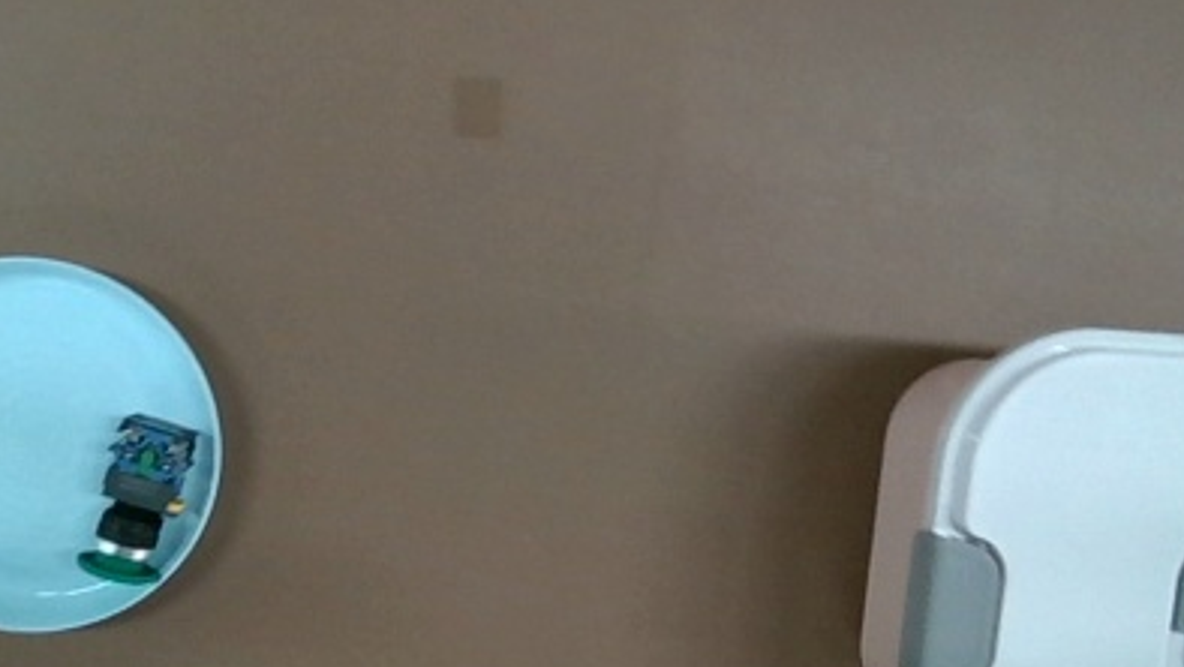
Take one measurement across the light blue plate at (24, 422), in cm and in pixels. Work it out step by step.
Physical span ≈ 18.3 cm
Opposite edges: (24, 259), (24, 629)
Apparent span = 629 − 259 = 370 px
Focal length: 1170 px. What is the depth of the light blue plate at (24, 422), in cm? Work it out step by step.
Distance from the camera = focal length × physical span ÷ apparent span = 1170 × 18.3 ÷ 370 = 57.9 cm
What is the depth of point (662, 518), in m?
0.611
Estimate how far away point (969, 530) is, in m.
0.465
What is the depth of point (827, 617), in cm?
62.5
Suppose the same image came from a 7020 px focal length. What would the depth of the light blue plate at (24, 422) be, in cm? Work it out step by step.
Distance from the camera = focal length × physical span ÷ apparent span = 7020 × 18.3 ÷ 370 = 347.2 cm
